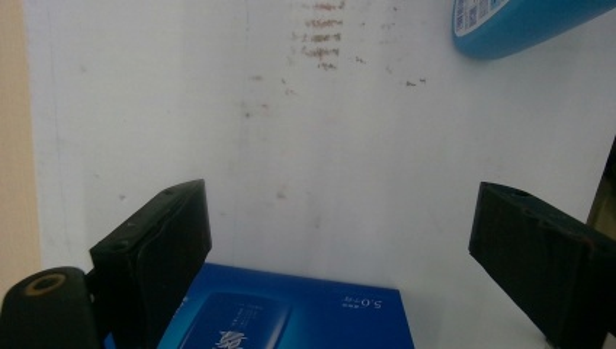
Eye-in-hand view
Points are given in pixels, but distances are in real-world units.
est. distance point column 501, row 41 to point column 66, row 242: 0.417 m
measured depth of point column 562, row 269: 0.061 m
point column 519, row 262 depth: 0.073 m
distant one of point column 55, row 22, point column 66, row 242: point column 66, row 242
